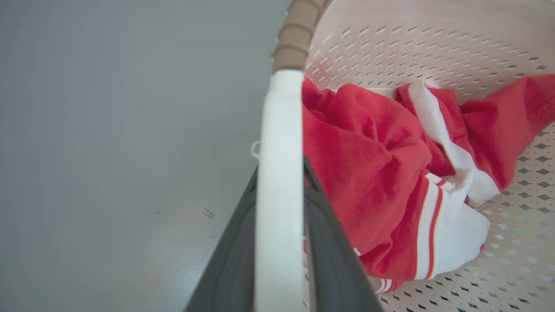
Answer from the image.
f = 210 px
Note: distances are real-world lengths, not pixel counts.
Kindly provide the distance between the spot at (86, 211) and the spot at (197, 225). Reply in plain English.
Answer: The spot at (86, 211) and the spot at (197, 225) sit about 11.3 centimeters from each other.
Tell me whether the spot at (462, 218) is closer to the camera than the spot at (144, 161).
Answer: yes
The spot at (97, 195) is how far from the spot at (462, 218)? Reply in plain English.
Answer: The estimated distance from the spot at (97, 195) to the spot at (462, 218) is 33.1 centimeters.
